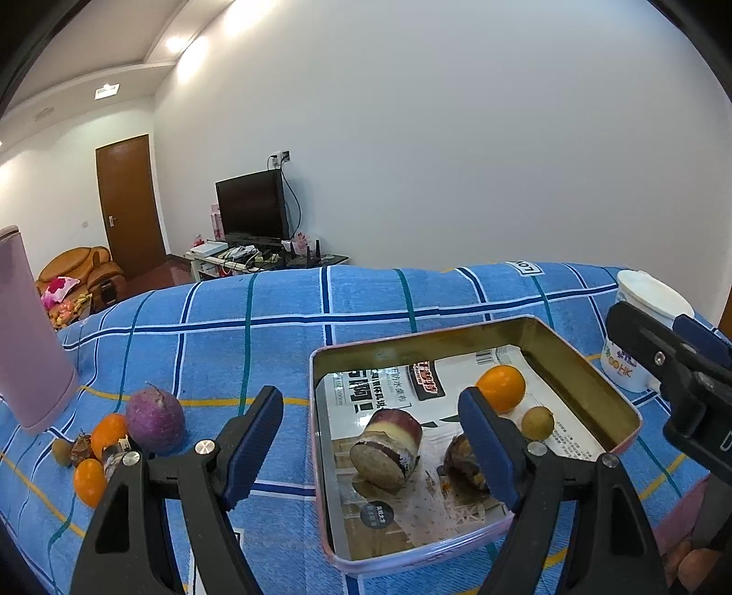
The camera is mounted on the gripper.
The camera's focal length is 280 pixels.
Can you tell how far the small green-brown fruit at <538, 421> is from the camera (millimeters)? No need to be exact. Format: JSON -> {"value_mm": 157}
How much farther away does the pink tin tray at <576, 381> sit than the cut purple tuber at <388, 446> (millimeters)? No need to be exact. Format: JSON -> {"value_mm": 40}
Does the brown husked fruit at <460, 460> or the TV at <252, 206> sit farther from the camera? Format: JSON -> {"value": "TV"}
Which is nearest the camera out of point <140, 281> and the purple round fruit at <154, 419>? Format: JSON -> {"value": "purple round fruit at <154, 419>"}
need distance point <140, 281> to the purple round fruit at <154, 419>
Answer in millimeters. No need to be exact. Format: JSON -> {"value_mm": 4140}
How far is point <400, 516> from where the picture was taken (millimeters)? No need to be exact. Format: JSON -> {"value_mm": 130}
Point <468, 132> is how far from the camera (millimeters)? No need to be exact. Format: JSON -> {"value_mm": 927}
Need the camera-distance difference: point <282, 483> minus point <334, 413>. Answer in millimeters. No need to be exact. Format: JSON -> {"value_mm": -49}
